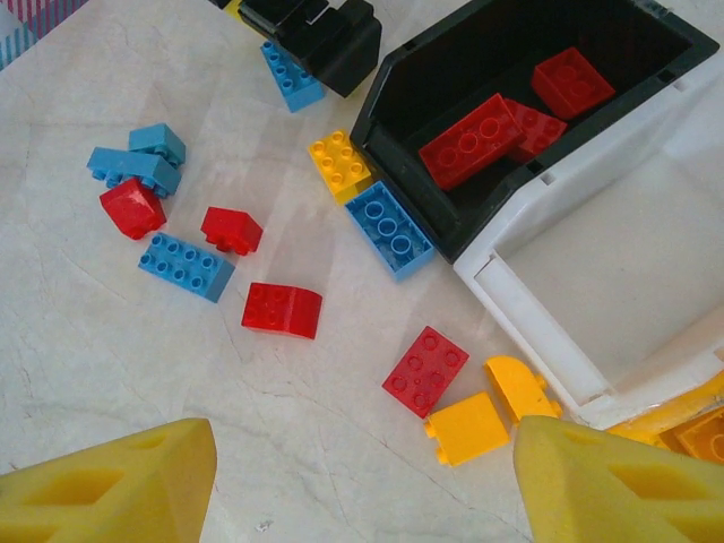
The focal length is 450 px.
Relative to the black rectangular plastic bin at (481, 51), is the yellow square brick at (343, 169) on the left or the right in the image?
left
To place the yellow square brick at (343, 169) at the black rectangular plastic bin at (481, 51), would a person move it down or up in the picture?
up
